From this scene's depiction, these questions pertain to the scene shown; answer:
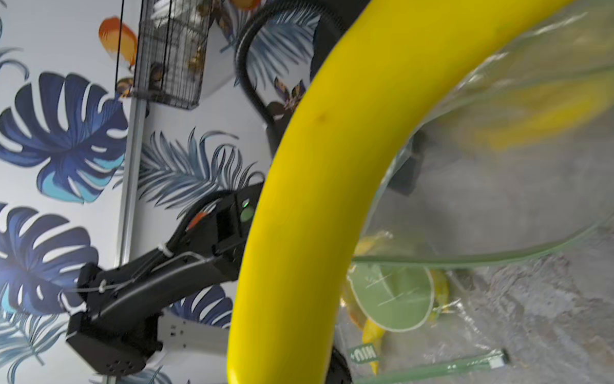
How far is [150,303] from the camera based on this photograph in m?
0.369

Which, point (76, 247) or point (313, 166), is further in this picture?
point (76, 247)

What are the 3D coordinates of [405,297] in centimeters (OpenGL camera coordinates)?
(12.2, -12.4, -43.3)

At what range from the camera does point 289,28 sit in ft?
2.902

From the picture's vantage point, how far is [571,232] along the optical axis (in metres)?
0.331

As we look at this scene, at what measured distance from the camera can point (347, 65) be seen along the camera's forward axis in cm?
6.9

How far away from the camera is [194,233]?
0.367 m

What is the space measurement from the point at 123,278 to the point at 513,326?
420 millimetres

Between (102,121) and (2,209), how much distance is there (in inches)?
10.01

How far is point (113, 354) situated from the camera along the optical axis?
0.386 metres

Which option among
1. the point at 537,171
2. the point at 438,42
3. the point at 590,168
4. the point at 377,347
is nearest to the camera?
the point at 438,42

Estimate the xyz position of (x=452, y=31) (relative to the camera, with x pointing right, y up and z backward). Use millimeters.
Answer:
(25, 25, -65)

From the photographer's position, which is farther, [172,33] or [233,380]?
[172,33]

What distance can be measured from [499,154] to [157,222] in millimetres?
700

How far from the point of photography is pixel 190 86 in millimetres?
706

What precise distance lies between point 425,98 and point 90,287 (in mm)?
434

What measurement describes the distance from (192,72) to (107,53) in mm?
178

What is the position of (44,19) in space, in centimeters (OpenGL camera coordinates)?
(-49.4, 29.9, -64.1)

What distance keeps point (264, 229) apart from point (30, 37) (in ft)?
2.643

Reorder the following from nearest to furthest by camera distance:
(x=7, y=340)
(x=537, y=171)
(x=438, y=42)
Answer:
(x=438, y=42) < (x=537, y=171) < (x=7, y=340)

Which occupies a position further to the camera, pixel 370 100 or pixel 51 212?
pixel 51 212

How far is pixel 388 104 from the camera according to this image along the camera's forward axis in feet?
0.224

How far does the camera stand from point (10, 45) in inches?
24.50
